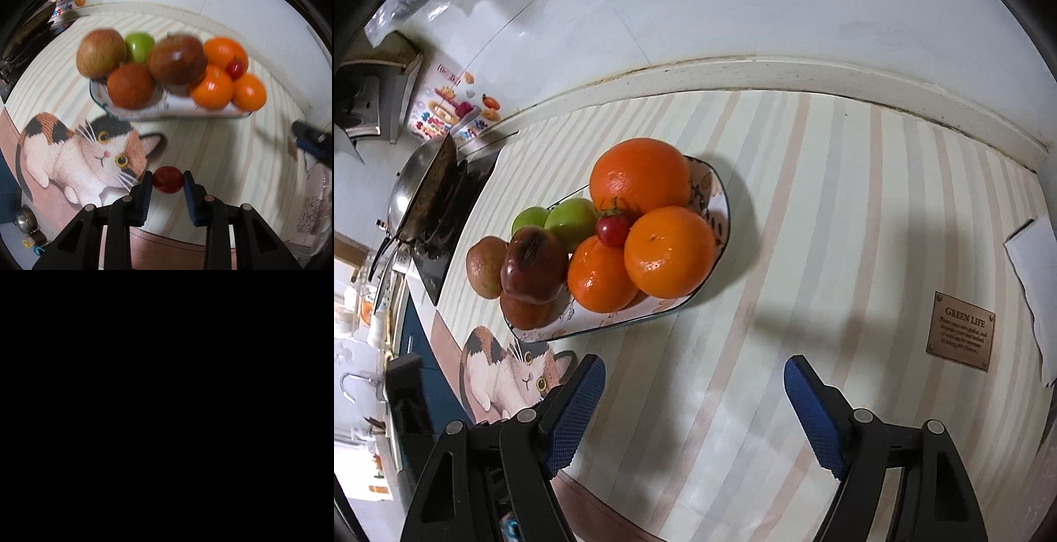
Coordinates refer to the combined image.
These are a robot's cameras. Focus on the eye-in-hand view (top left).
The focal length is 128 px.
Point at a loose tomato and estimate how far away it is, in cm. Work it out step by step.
Position in the image: (168, 183)
Opposite edges: (168, 165), (168, 194)
Span in pixels = 194 - 165 = 29 px
Physical span ~ 2.6 cm
Distance = focal length * physical span / span in pixels = 128 * 2.6 / 29 = 11.5 cm
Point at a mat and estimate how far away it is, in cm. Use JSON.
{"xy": [207, 149], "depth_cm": 17.2}
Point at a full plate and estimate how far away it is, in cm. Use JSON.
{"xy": [176, 114], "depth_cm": 15.1}
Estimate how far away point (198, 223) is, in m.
0.061
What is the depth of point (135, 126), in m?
0.164
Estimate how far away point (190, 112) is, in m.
0.161
